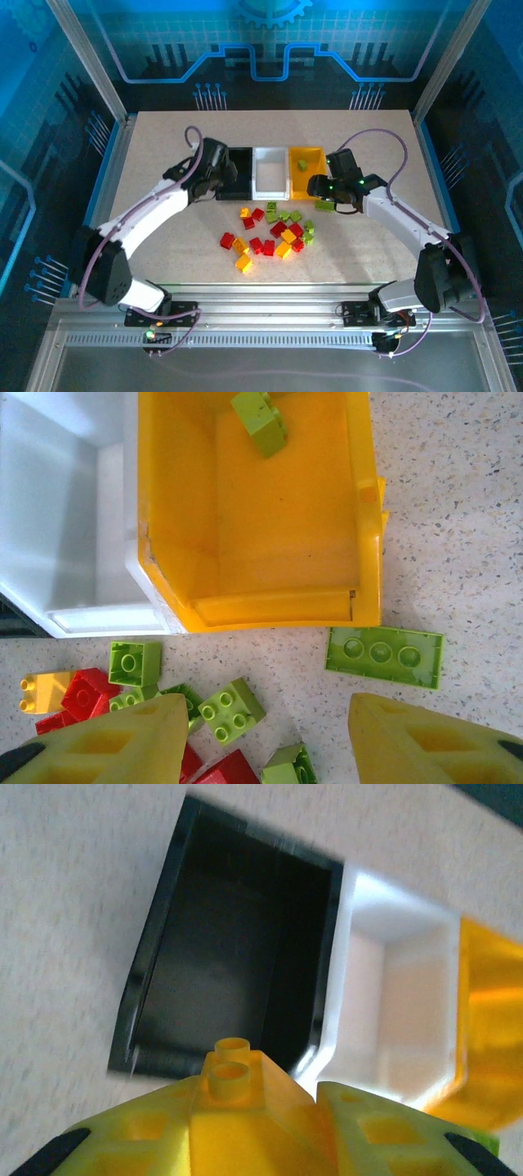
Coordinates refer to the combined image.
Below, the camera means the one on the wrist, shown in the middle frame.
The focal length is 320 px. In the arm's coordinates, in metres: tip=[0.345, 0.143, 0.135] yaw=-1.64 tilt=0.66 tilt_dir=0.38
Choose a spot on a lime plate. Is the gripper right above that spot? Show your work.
Lime plate: pixel (384, 654)
Spot straight below the gripper: (326, 667)
Offset right in the picture ≈ 0.035 m
Offset up in the picture ≈ 0.008 m
Picture right, in the arm's axes = (cos(yaw), sin(yaw)) = (cos(-1.64), sin(-1.64)) = (-0.069, -0.998)
Picture up, in the arm's axes = (-sin(yaw), cos(yaw)) = (0.998, -0.069)
Move = offset right · picture right + offset up · picture up = 0.035 · (-0.069, -0.998) + 0.008 · (0.998, -0.069) = (0.006, -0.035) m
Target = tip + move = (0.345, 0.143) + (0.006, -0.035) = (0.351, 0.108) m
Length of the move = √(0.006² + (-0.035)²) = 0.036 m
Lined up (within 0.02 m)? 0.036 ≥ 0.02, so no
